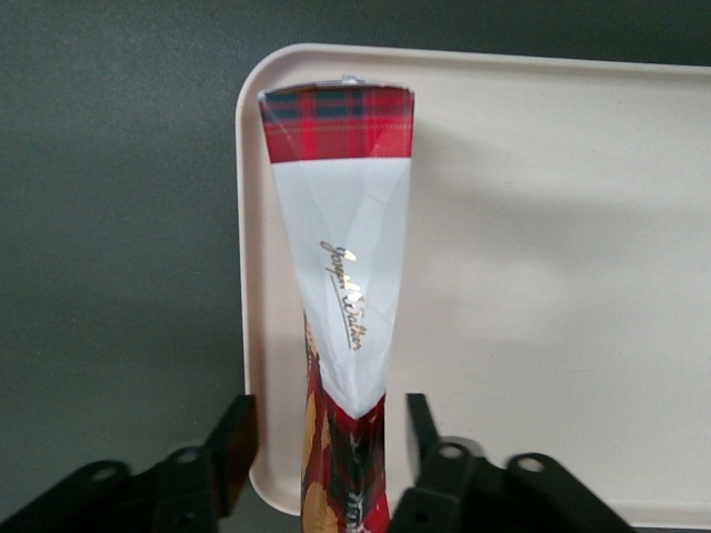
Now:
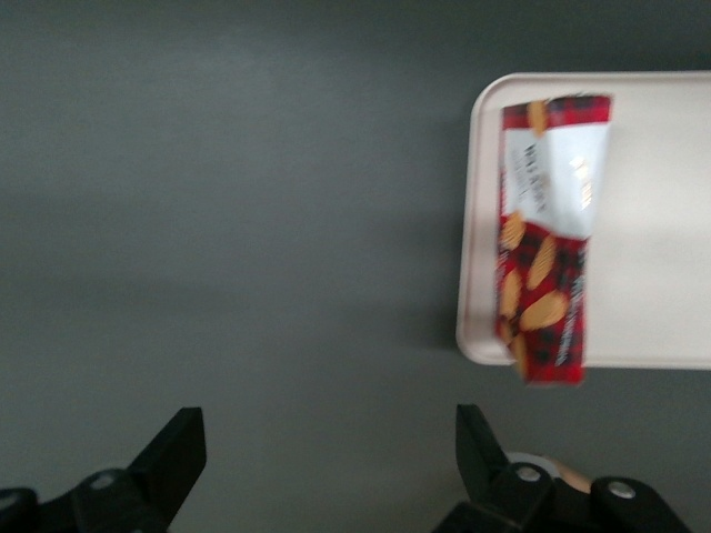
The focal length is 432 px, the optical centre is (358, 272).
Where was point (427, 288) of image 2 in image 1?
[200, 398]
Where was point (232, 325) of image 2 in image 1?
out of view
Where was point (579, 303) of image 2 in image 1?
[364, 529]
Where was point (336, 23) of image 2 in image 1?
out of view
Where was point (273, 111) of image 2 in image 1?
out of view
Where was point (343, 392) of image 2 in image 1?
out of view
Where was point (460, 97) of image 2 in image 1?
[222, 84]
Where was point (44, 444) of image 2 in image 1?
out of view
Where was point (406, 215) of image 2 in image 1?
[151, 284]
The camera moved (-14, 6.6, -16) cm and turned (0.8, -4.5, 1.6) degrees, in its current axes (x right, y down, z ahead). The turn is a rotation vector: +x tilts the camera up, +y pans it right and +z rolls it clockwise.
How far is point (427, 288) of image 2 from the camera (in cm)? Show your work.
In image 1: (200, 398)
Lens distortion: small
Without the rotation = (200, 398) rotated by (-0.8, 4.5, -1.6) degrees = (240, 405)
Parallax in x = 240 − 427 = -187 px
Pixels from centre = 240 − 358 = -118 px
Depth = (focal length × move right − pixels from centre × move ahead) ÷ parallax = (432 × (-14) − (-118) × (-16)) ÷ (-187) = (-6048 − 1888) ÷ (-187) = -7936 ÷ (-187) = 42.4 cm
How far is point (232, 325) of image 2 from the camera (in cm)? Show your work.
In image 1: out of view, so can't triangulate
Depth ≈ 44.9 cm
